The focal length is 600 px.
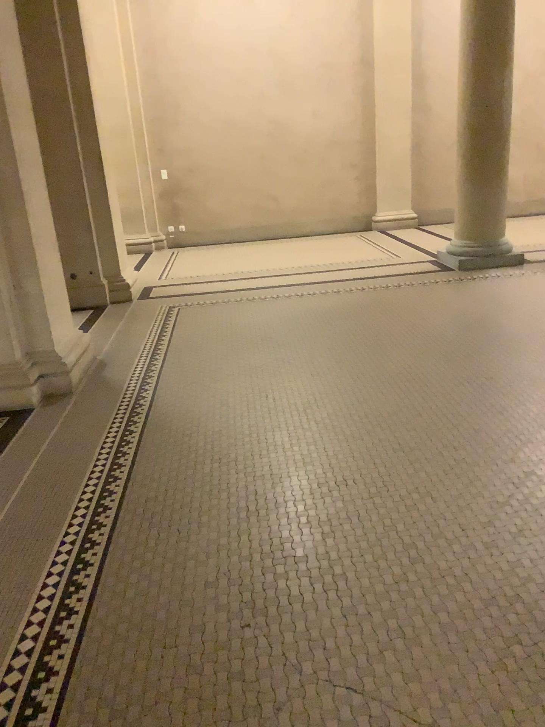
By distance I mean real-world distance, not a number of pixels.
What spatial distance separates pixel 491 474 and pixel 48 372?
2.70 m

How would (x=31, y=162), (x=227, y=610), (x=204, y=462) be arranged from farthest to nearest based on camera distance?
(x=31, y=162)
(x=204, y=462)
(x=227, y=610)

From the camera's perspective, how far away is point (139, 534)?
237 centimetres

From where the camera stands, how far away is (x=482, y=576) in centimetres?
197

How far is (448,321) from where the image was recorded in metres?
4.81

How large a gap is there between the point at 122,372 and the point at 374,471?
216 centimetres

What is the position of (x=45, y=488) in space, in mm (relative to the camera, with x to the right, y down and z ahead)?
(-1029, 605, 2750)

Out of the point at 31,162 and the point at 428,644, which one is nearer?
the point at 428,644

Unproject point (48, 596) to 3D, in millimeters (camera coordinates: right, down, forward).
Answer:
(-758, 818, 2051)

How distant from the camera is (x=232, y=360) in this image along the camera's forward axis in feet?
13.9

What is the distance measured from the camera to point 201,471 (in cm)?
281

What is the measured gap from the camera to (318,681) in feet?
5.38

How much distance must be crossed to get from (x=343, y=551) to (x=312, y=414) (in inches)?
46.9

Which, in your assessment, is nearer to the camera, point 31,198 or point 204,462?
point 204,462

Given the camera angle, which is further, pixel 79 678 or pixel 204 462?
pixel 204 462

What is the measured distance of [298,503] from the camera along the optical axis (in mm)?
2488

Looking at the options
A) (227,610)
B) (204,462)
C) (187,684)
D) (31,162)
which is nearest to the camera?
(187,684)

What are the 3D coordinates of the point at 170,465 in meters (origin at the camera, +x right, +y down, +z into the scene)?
(-0.48, 0.53, 2.88)

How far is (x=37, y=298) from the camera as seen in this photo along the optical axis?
385 centimetres

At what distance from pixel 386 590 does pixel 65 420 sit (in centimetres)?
220

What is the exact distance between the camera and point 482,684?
159 cm

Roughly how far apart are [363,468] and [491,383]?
4.05ft

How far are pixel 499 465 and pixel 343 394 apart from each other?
108cm
